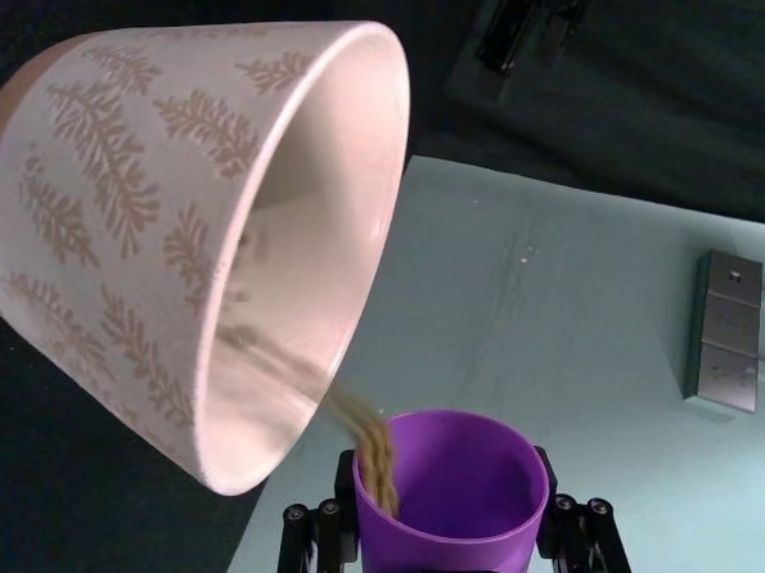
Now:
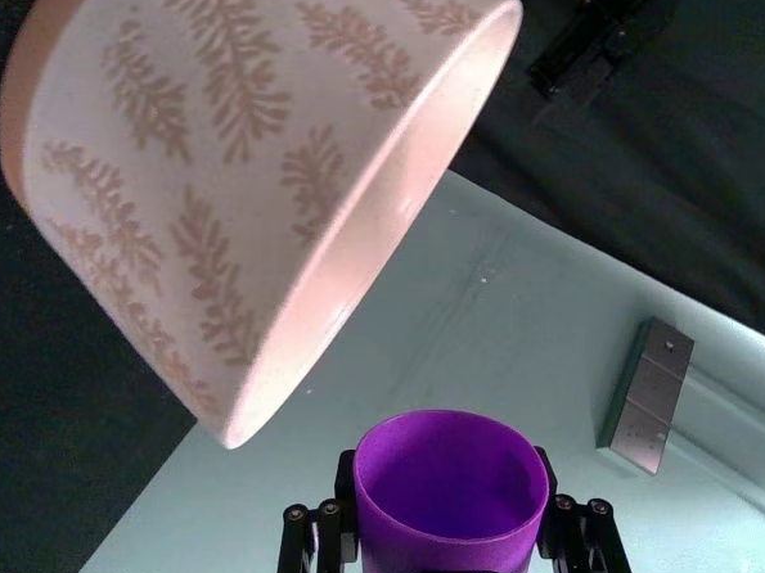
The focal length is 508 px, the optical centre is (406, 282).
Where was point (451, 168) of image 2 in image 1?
[458, 162]
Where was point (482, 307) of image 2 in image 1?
[529, 287]
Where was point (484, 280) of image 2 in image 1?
[524, 260]
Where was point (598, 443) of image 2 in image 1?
[684, 394]
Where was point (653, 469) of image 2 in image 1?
[751, 407]
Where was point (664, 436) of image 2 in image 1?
[753, 370]
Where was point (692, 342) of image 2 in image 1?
[760, 265]
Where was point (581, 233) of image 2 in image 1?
[609, 186]
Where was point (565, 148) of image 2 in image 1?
[569, 108]
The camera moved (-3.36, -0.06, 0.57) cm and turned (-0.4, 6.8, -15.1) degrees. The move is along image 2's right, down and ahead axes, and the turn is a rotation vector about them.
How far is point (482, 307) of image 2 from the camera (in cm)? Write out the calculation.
Same point in image 1: (529, 287)
Lens distortion: small
Without the rotation = (529, 287) rotated by (0.4, -6.8, 15.1) degrees = (462, 307)
Parallax in x = 462 − 482 = -20 px
Pixels from centre = 462 − 406 = 56 px
Depth = (focal length × move right − pixels from centre × move ahead) / parallax = (508 × (-3.36) − 56 × 0.57) / (-20) = (-1706.88 − 31.92) / (-20) = -1738.8 / (-20) = 86.9 cm
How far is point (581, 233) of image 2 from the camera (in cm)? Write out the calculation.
Same point in image 1: (609, 186)
Lens distortion: small
Without the rotation = (609, 186) rotated by (0.4, -6.8, 15.1) degrees = (560, 233)
Parallax in x = 560 − 581 = -21 px
Pixels from centre = 560 − 406 = 154 px
Depth = (focal length × move right − pixels from centre × move ahead) / parallax = (508 × (-3.36) − 154 × 0.57) / (-21) = (-1706.88 − 87.78) / (-21) = -1794.66 / (-21) = 85.5 cm
